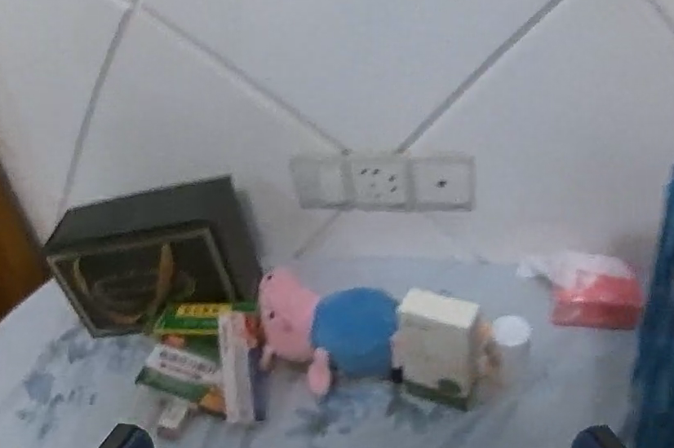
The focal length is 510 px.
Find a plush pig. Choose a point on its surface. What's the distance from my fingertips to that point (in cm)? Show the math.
Where the fingertips would meet: at (367, 421), depth: about 12.9 cm
Plush pig: at (343, 334), depth: about 55.5 cm
Ahead = object depth - fingertip depth = 55.5 - 12.9 = 42.6 cm
Right of the fingertips: about -2.4 cm
Down from the fingertips: about 2.1 cm
Straight-line distance = sqrt(ahead^2 + right^2 + down^2) = sqrt(42.6^2 + (-2.4)^2 + 2.1^2) = 42.7 cm
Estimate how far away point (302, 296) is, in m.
0.59
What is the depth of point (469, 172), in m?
0.64
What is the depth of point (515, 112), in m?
0.57
